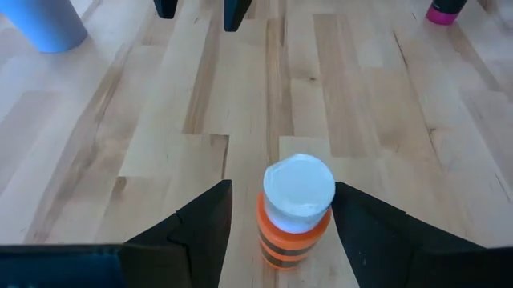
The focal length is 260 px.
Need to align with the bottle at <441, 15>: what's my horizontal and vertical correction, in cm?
right: 21.1 cm / up: 9.9 cm
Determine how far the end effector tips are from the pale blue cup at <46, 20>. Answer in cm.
32.6 cm
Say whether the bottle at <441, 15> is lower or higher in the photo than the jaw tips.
higher
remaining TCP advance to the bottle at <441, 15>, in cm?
25.3 cm
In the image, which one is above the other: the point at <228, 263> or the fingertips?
the fingertips
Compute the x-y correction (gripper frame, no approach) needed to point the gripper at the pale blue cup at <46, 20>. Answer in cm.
left: 23.7 cm / up: 8.8 cm
